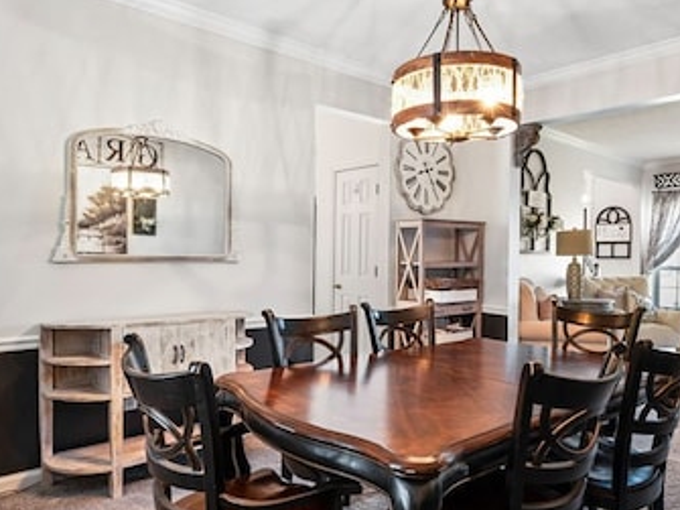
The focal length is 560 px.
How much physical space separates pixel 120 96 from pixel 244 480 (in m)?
2.30

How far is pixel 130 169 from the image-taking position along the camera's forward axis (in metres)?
3.23

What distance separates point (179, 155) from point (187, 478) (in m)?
2.36

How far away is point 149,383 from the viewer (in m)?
1.43

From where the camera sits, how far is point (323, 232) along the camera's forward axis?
5.59 metres

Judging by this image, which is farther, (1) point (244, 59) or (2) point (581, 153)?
(2) point (581, 153)

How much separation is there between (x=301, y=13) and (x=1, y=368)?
2.61 metres

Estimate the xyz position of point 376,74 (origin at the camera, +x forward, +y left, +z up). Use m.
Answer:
(4.49, -0.29, 1.44)

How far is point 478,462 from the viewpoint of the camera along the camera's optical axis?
1473 mm

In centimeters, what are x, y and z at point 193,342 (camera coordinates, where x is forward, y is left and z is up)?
(307, 80, -48)

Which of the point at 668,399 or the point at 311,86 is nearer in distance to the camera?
the point at 668,399

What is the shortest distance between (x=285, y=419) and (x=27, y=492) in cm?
202

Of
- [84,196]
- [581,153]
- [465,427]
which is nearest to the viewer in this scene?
[465,427]

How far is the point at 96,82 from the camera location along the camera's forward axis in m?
3.11

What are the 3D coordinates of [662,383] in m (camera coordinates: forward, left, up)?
(1.98, -1.15, -0.46)

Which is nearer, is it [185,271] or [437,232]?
[185,271]

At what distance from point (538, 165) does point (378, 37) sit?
343cm

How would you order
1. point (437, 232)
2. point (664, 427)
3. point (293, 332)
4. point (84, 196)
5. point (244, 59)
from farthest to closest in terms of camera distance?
1. point (437, 232)
2. point (244, 59)
3. point (84, 196)
4. point (293, 332)
5. point (664, 427)

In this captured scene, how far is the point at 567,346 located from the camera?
302 centimetres

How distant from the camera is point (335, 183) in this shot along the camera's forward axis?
5.65 meters

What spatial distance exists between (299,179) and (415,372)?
2128 millimetres

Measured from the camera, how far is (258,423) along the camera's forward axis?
1751mm

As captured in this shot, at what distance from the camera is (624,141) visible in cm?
705
